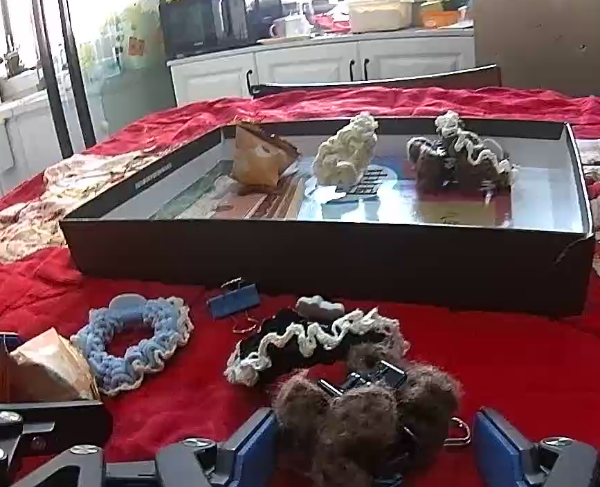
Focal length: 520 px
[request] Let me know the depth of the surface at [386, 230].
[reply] about 0.23 m
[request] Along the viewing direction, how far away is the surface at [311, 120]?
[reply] about 0.46 m
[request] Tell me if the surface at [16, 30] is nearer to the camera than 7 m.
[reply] yes
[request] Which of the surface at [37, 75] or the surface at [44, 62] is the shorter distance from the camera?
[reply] the surface at [44, 62]
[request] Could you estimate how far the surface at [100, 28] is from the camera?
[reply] about 2.03 m
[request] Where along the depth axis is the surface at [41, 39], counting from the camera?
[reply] about 1.72 m
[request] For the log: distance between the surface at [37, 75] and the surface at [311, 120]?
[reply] about 3.36 m
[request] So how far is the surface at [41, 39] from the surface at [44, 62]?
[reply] about 0.09 m
